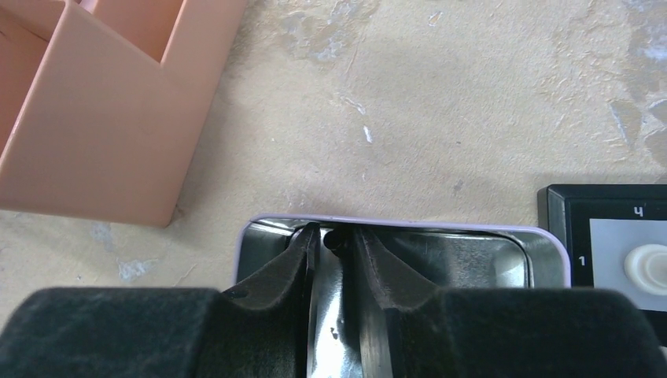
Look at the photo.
Quick one: depth of the surface at (253,299) (millimetres)?
=> 70
Give the range difference of the surface at (215,142) relative to the surface at (56,172). I need it in millimetres.
=> 69
is the camera less than 300 millimetres away from the surface at (589,46)
(Y/N)
=> Y
I wonder if the surface at (613,261) is further away from the camera than the surface at (197,219). (Y/N)
=> N
Report the depth value at the surface at (512,348). I need it in millimetres.
=> 31
Tell me the distance between the surface at (589,46) and the surface at (56,172). I need it in millimetres.
=> 242
Give the 3D distance separating the surface at (253,299) and the surface at (197,219). I need it in millimetres.
=> 143
